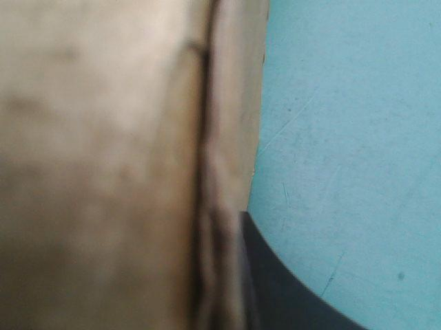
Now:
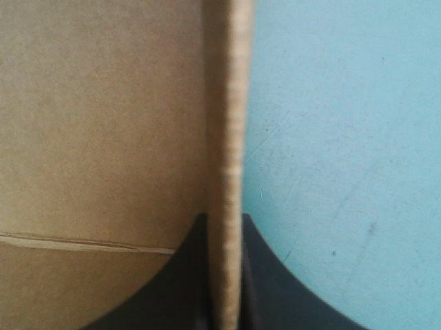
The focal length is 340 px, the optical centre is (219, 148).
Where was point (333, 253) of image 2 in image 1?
[400, 276]
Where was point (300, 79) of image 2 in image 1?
[329, 51]
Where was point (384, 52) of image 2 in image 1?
[431, 17]
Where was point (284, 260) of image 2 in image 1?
[325, 287]
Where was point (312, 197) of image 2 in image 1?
[359, 194]
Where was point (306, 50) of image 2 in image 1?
[333, 20]
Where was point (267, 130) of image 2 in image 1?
[289, 110]
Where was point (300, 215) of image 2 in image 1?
[343, 220]
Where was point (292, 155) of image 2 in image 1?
[325, 140]
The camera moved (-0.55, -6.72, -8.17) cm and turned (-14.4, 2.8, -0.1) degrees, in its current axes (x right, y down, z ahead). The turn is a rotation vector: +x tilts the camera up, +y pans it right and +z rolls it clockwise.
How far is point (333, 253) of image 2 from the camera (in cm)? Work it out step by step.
In image 1: (400, 276)
Lens distortion: small
With the camera's turn undone = (400, 276) rotated by (14.4, -2.8, 0.1) degrees = (369, 184)
Disparity in y = 184 - 253 = -69 px
Pixels from centre = 184 - 148 = 36 px
Depth = (focal length * move down - pixels from centre * move ahead) / disparity = (340 * (-6.72) - 36 * (-8.17)) / (-69) = (-2284.8 - (-294.12)) / (-69) = -1990.68 / (-69) = 28.9 cm
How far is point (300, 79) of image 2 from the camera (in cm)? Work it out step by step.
In image 1: (329, 51)
Lens distortion: small
With the camera's turn undone = (329, 51) rotated by (14.4, -2.8, 0.1) degrees = (322, -48)
Disparity in y = -48 - 79 = -127 px
Pixels from centre = -48 - 148 = -196 px
Depth = (focal length * move down - pixels from centre * move ahead) / disparity = (340 * (-6.72) - (-196) * (-8.17)) / (-127) = (-2284.8 - 1601.32) / (-127) = -3886.12 / (-127) = 30.6 cm
